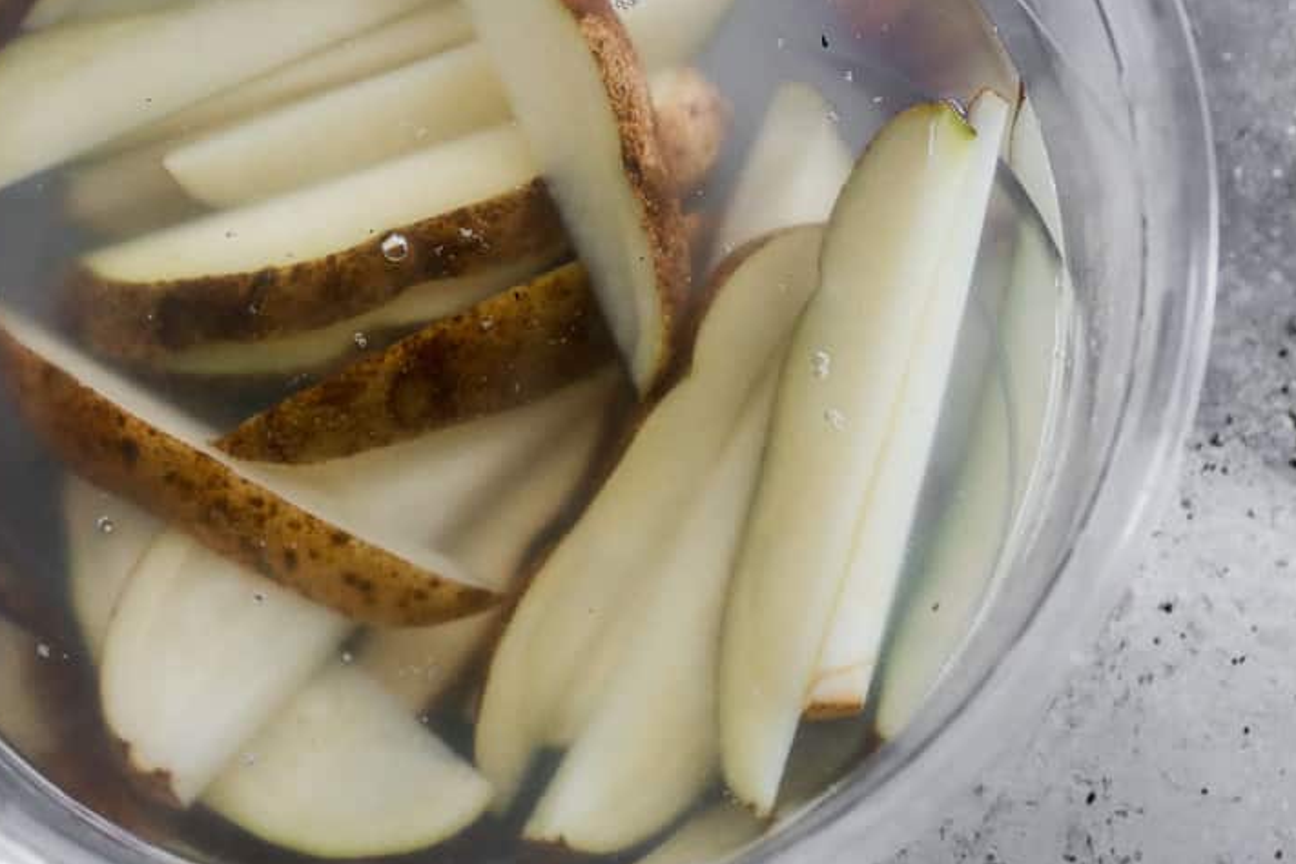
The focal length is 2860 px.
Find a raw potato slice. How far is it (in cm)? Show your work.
Position in the image: (835, 429)
Endpoints: (735, 792), (930, 104)
Size in pixels = √((930 − 735)² + (792 − 104)²) = 715 px
Real size ≈ 10.0 cm
Depth = focal length × real size ÷ size in pixels = 2860 × 10.0 ÷ 715 = 40.0 cm
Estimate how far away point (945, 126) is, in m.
0.403
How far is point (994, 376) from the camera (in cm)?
41.9
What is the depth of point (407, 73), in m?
0.403
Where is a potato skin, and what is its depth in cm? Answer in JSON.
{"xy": [221, 502], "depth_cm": 39.5}
